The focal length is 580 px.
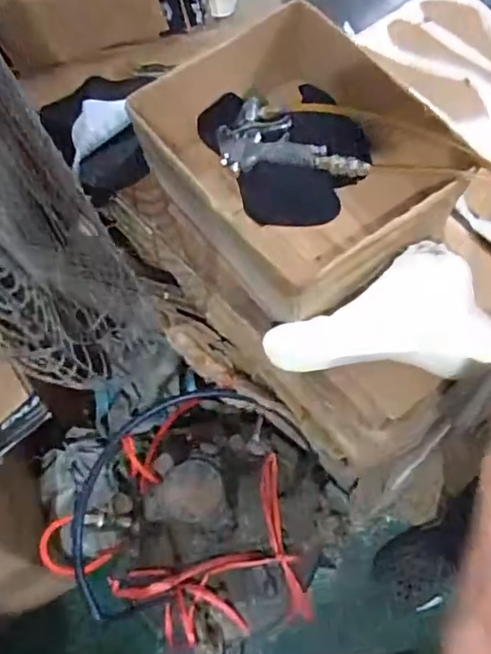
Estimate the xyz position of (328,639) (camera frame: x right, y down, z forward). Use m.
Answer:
(0.173, 0.646, 1.233)

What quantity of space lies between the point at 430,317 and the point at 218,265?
0.865 feet

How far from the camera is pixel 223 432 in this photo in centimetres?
100.5

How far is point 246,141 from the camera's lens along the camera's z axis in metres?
0.75

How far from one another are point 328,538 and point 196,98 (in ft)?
2.20

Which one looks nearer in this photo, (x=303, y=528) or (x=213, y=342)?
(x=213, y=342)

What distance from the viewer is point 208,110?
75.2cm

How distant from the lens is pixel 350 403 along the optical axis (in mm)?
665

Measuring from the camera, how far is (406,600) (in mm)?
1245

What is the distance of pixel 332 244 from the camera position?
28.53 inches

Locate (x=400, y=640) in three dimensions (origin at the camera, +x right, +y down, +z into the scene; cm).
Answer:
(32.0, 64.4, 121.9)

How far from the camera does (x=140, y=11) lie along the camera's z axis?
83.2 centimetres

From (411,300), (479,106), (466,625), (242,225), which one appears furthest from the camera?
(479,106)

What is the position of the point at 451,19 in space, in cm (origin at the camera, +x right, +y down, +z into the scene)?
(33.9, -50.8, 91.1)

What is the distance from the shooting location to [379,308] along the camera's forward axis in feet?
2.14

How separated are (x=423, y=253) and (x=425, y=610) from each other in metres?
0.89

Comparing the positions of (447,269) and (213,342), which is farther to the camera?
(213,342)

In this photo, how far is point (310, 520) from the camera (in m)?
0.92

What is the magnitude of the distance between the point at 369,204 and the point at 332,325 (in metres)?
0.19

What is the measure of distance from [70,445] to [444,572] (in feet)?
2.69

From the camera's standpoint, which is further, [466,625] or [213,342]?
[213,342]

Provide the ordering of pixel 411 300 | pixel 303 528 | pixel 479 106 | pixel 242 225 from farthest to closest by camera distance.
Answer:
1. pixel 303 528
2. pixel 479 106
3. pixel 242 225
4. pixel 411 300

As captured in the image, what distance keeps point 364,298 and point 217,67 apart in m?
0.34
